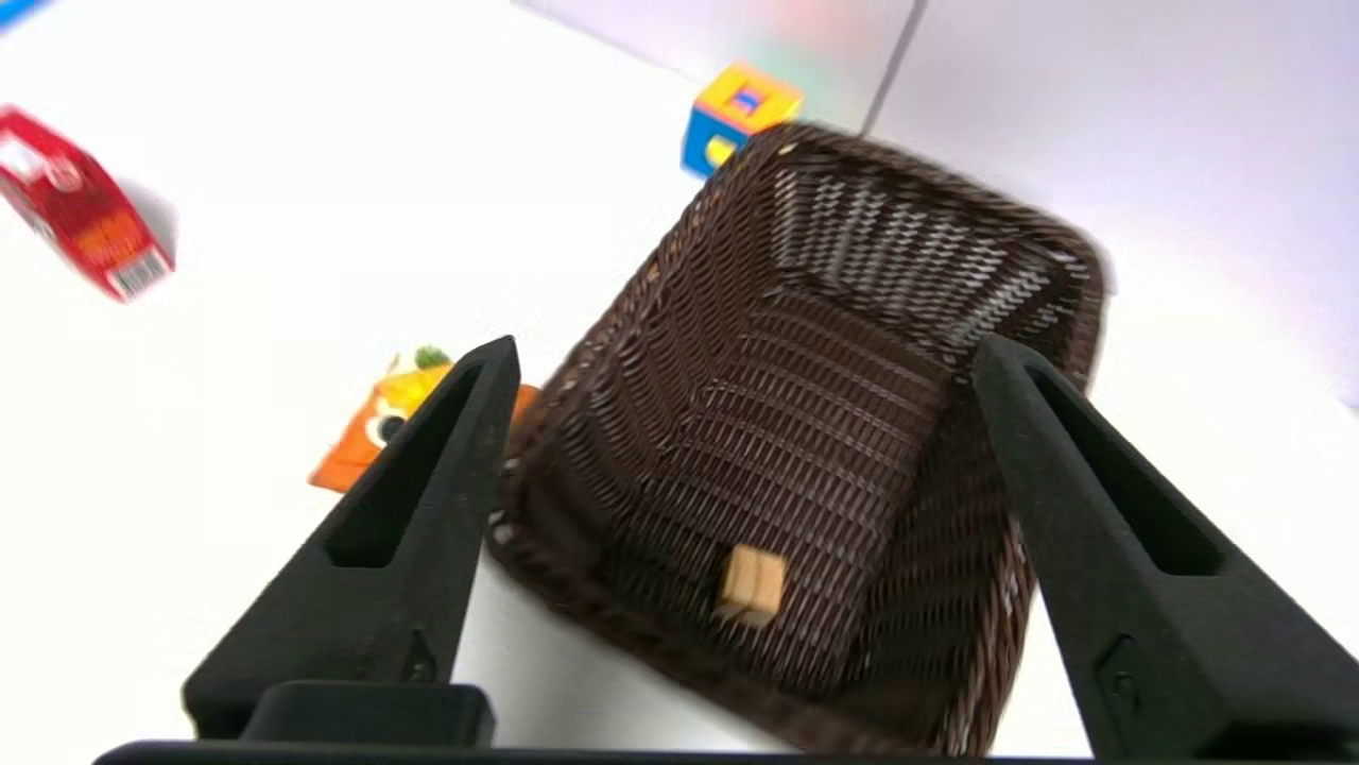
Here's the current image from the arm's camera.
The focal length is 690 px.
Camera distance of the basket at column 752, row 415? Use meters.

~0.408 meters.

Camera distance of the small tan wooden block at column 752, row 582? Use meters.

~0.335 meters.

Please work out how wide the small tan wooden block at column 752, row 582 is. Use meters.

~0.029 meters.

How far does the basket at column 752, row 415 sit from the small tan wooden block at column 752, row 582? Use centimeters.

~10.7 centimeters.

